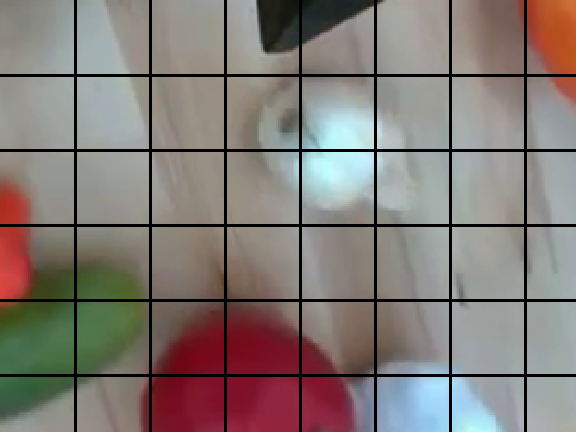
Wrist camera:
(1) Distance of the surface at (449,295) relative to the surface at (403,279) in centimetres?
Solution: 2.0 cm
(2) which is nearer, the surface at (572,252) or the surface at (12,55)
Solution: the surface at (12,55)
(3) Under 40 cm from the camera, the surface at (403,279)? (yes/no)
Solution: yes
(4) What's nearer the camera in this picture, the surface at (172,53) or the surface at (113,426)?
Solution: the surface at (172,53)
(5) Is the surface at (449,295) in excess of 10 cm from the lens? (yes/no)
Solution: yes
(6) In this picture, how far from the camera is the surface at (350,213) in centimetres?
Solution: 28.2 cm
